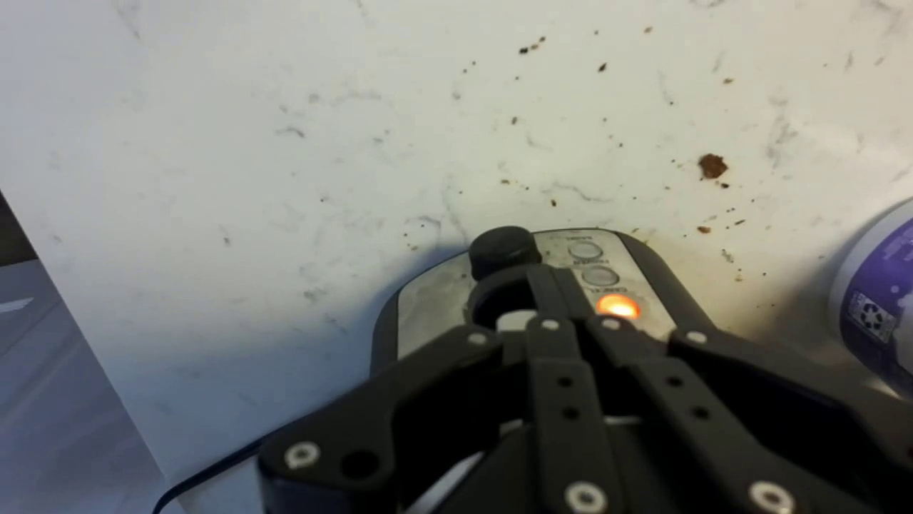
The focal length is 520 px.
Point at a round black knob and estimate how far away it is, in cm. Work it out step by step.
Location: (502, 248)
Edge pixels: (470, 259), (534, 240)
Span in pixels = sqrt((534 - 470)**2 + (259 - 240)**2) = 67 px
True span ~ 2.7 cm
Distance from the camera = focal length * true span / span in pixels = 520 * 2.7 / 67 = 21.0 cm
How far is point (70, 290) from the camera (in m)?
0.251
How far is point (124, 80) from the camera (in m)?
0.208
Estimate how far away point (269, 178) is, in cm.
23.2
